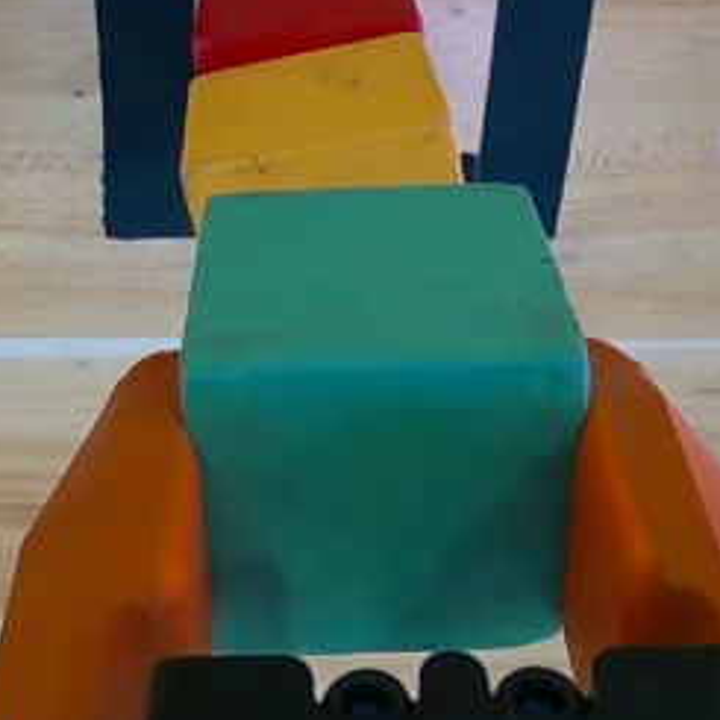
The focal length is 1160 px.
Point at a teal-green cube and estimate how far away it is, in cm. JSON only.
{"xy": [380, 345], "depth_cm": 11.6}
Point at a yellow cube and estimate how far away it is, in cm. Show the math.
Location: (348, 116)
Endpoints: (183, 152), (444, 105)
Span in pixels = √((444 − 183)² + (152 − 105)²) = 265 px
Actual span ≈ 3.9 cm
Depth = focal length × actual span ÷ span in pixels = 1160 × 3.9 ÷ 265 = 17.1 cm
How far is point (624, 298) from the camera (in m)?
0.27
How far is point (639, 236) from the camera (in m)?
0.27
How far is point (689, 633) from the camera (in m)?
0.10
